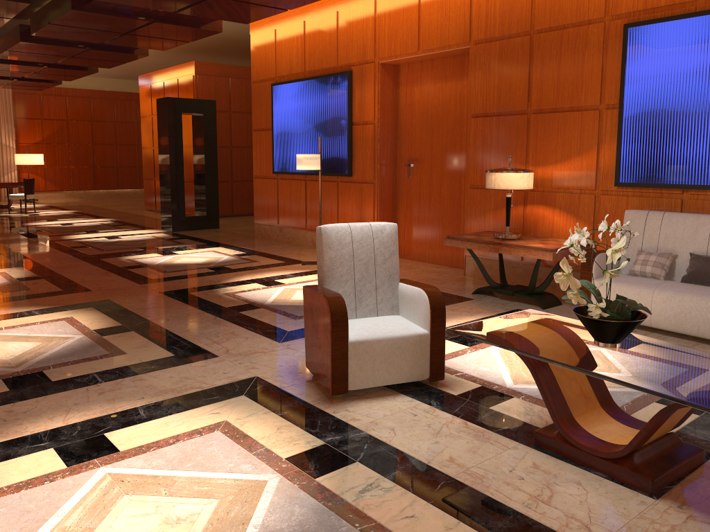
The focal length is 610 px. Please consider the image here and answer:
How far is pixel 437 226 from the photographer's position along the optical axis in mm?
8003

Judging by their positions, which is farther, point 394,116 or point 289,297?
point 394,116

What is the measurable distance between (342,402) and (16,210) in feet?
50.9

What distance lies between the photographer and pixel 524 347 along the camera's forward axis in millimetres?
2925

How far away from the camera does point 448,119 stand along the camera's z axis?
7.72 metres

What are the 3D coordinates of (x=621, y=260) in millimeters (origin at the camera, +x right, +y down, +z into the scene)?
(2364, 166, 5448)

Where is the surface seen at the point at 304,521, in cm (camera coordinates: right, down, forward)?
(-19, 108, 235)

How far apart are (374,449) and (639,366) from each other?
126 centimetres

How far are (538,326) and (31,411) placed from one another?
2803 mm

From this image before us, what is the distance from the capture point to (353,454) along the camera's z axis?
2.89m

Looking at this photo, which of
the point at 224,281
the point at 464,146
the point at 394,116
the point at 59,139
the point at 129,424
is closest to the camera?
the point at 129,424

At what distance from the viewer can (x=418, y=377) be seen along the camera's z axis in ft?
12.1

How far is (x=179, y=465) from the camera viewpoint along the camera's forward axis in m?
2.78

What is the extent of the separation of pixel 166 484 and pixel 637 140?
15.8 ft

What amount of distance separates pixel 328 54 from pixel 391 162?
1891 millimetres

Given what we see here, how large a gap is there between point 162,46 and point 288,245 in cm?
412

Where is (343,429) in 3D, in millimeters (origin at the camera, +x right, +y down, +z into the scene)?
(-59, 967, 3162)

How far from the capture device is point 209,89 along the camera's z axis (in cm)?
1382

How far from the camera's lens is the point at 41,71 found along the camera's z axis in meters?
13.6

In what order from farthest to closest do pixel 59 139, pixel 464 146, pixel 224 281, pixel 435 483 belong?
pixel 59 139, pixel 464 146, pixel 224 281, pixel 435 483

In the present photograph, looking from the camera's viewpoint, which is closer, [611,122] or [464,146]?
[611,122]

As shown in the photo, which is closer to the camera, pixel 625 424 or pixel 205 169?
pixel 625 424

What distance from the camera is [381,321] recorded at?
3.78 m
